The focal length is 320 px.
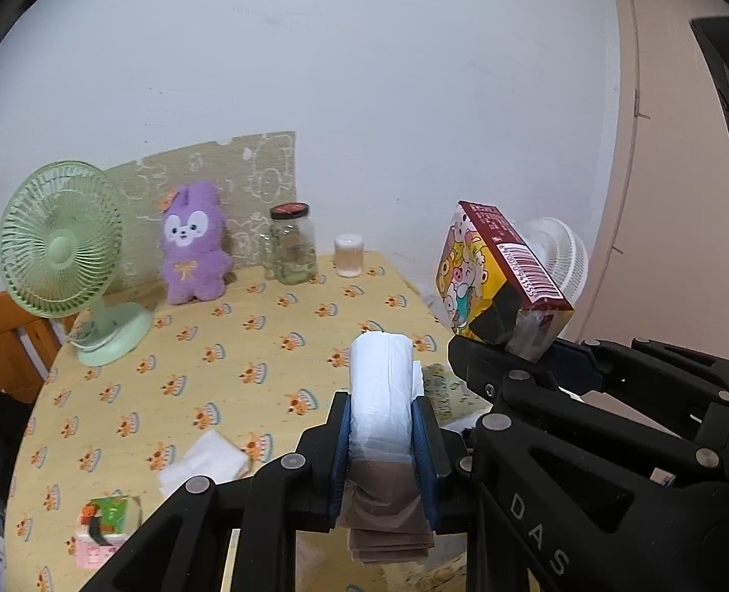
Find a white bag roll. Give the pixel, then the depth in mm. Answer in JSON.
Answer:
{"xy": [380, 387], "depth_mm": 111}

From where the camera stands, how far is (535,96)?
2.124 feet

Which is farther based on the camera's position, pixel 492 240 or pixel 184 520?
pixel 492 240

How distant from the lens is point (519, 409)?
75mm

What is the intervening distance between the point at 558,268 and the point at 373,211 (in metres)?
0.444

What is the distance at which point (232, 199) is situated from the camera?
58.2cm

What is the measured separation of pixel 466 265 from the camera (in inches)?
4.97

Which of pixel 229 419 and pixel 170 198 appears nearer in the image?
pixel 229 419

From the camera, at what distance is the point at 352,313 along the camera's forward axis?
1.655 ft

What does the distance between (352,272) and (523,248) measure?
1.683ft

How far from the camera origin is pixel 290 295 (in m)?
0.554

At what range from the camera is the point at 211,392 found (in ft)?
1.161

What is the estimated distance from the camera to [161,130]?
0.455 metres

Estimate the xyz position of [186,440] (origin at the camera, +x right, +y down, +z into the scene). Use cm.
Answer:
(-20.3, 15.7, 28.7)

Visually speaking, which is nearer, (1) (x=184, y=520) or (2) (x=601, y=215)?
(1) (x=184, y=520)

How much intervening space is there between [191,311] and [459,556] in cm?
54.5

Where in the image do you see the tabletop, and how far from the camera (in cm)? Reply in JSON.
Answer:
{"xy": [253, 353], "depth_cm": 42.0}

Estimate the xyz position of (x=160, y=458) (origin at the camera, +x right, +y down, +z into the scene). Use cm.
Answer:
(-23.0, 17.2, 26.1)

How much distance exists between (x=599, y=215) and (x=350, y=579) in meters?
1.254
